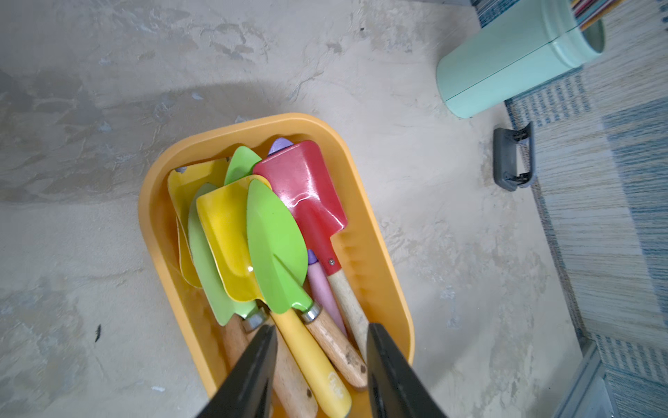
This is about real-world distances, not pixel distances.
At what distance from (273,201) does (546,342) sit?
1.826ft

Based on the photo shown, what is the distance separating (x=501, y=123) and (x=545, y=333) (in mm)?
372

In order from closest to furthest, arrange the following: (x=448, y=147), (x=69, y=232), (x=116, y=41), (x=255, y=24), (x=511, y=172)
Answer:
(x=69, y=232), (x=116, y=41), (x=255, y=24), (x=448, y=147), (x=511, y=172)

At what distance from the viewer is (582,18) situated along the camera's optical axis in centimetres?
27.4

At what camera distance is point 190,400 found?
0.190 meters

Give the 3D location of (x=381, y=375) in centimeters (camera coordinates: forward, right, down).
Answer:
(7.6, 1.9, 5.3)

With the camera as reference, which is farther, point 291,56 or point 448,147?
point 448,147

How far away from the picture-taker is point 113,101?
0.631 ft

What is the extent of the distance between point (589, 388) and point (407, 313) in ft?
1.893

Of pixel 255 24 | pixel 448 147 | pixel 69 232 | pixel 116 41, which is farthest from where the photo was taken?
pixel 448 147

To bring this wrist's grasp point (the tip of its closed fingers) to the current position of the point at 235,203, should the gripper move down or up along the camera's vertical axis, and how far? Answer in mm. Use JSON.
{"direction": "up", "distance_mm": 50}

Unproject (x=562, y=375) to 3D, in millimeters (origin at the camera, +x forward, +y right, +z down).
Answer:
(432, 444, 299)

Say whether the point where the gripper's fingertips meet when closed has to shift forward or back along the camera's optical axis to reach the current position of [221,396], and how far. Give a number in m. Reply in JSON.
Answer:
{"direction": "back", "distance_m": 0.034}

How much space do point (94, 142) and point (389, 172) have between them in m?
0.299

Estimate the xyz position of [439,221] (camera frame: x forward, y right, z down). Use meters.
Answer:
(0.344, 0.172, 0.025)

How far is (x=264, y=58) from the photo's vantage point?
25.7 centimetres

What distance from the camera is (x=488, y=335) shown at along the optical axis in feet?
1.174

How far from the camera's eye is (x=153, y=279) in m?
0.190

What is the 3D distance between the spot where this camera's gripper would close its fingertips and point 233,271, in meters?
0.104

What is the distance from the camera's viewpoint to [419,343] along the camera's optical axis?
0.297 metres

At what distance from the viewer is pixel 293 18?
280 millimetres

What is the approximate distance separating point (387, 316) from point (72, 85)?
32.5 centimetres

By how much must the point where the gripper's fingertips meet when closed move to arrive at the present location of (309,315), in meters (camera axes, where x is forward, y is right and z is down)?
(0.103, -0.011, 0.038)

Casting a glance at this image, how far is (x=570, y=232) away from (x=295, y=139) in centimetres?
61.5

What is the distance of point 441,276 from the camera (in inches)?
13.01

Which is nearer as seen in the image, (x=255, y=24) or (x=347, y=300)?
(x=347, y=300)
